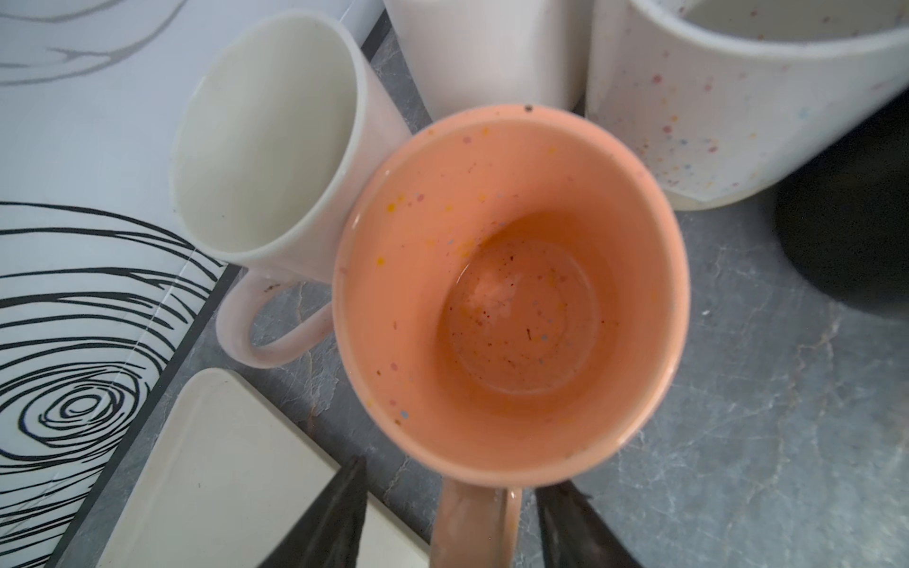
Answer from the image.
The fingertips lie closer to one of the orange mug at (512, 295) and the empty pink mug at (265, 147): the orange mug.
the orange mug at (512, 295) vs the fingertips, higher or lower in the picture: Higher.
